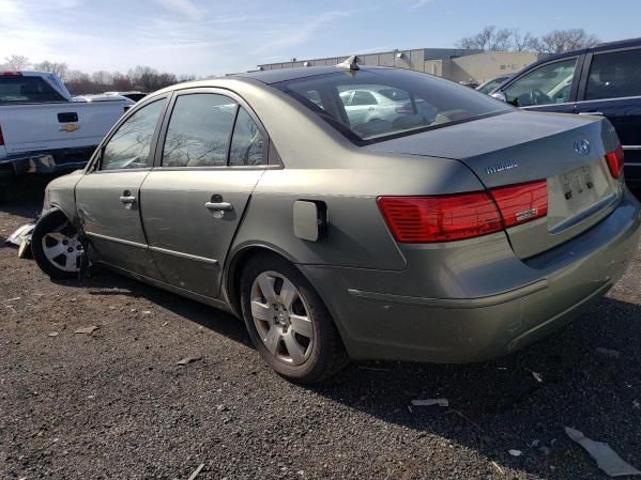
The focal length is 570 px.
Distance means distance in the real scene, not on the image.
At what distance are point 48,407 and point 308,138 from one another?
1.97 m

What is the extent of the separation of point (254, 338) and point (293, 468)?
96 cm

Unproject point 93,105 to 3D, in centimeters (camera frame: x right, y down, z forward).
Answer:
(-339, -201, 844)

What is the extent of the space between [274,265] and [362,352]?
24.4 inches

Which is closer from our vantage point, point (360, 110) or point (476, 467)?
point (476, 467)

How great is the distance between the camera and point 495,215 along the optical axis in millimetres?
2276

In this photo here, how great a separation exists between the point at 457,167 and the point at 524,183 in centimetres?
33

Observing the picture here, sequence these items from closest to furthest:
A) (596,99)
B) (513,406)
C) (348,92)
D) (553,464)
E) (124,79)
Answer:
(553,464), (513,406), (348,92), (596,99), (124,79)

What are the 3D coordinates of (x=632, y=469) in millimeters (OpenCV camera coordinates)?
(1227, 903, 2218)

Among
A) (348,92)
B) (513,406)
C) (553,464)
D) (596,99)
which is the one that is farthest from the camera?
(596,99)

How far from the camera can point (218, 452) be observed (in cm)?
253

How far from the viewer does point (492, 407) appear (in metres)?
2.71

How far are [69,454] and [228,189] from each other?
1481 mm

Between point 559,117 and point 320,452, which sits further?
point 559,117

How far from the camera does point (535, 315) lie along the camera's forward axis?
7.82 feet

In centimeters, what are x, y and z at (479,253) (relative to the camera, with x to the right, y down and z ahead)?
(64, 6, 226)

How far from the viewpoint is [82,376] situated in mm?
3325

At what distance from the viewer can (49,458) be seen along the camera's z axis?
2581 mm

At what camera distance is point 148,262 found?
153 inches

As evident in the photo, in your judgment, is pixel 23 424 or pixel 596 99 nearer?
pixel 23 424

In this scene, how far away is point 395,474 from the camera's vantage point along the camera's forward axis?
7.61 ft

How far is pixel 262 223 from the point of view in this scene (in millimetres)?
2824

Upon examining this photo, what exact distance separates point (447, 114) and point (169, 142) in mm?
1773
